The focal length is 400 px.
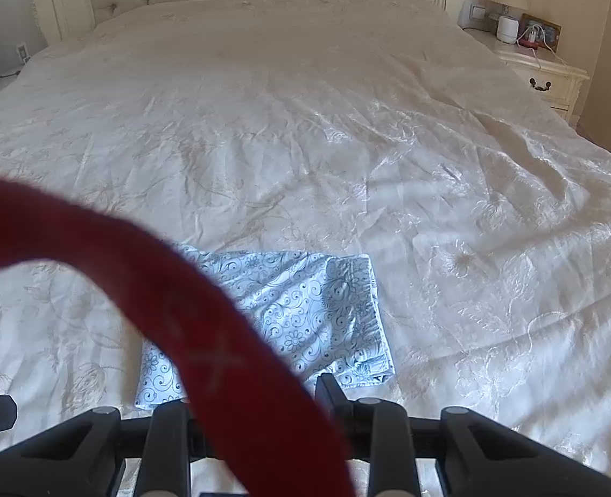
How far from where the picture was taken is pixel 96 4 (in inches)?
52.53

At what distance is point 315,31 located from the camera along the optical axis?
1.150 metres

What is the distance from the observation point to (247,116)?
747 millimetres

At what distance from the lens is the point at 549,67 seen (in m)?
1.364

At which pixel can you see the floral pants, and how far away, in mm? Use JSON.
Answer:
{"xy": [318, 310], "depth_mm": 404}

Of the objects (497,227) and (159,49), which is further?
(159,49)

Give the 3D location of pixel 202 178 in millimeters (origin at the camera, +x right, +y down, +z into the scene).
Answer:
(-154, -108, 589)

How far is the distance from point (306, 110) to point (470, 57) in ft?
2.021

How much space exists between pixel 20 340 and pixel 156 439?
1.409 ft

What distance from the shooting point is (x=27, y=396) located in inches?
12.72

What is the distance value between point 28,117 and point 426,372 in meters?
1.051

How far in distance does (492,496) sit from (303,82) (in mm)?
926

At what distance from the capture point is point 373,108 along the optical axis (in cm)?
77.1

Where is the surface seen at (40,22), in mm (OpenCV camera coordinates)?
(-1171, -1080, 1324)

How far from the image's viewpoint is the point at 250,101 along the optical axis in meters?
0.802

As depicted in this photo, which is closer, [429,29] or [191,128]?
[191,128]

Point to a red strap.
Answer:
(168, 326)

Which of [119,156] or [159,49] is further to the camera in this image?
[159,49]

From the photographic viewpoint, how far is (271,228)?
1.663 feet
